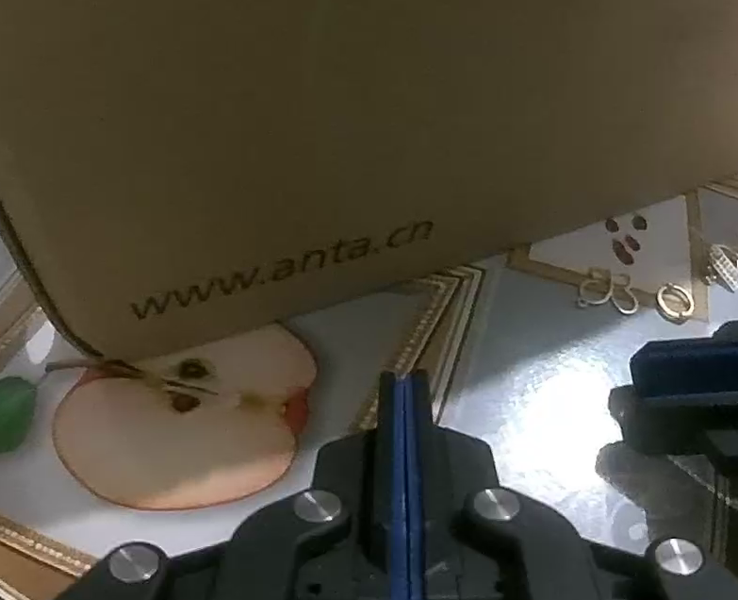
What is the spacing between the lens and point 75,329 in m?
0.123

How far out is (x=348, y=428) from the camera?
133mm

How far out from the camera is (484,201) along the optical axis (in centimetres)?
14.5

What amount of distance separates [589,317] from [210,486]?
109mm

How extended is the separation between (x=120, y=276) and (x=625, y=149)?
137 mm

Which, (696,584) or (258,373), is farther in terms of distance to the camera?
(258,373)

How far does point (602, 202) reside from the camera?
169 millimetres

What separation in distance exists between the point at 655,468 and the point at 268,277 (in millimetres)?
105

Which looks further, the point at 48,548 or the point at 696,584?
the point at 48,548

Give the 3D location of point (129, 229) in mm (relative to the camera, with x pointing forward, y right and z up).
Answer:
(106, -47, 13)

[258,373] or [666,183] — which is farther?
[666,183]

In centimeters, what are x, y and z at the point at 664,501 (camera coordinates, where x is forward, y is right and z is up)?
(12.1, 7.0, -5.0)

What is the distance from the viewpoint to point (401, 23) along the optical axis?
9.3cm

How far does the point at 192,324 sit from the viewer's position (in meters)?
0.136

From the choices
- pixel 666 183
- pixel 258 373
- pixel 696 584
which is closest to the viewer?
pixel 696 584

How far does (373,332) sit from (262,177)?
5.6 centimetres

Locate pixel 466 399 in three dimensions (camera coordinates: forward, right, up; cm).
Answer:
(13.8, 2.3, -2.4)

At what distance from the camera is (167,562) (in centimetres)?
7.1

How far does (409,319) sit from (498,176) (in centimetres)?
4.3

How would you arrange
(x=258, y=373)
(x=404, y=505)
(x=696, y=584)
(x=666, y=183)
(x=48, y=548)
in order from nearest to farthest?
(x=696, y=584) < (x=404, y=505) < (x=48, y=548) < (x=258, y=373) < (x=666, y=183)

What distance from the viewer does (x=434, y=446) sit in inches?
3.80

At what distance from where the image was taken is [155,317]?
0.128 m
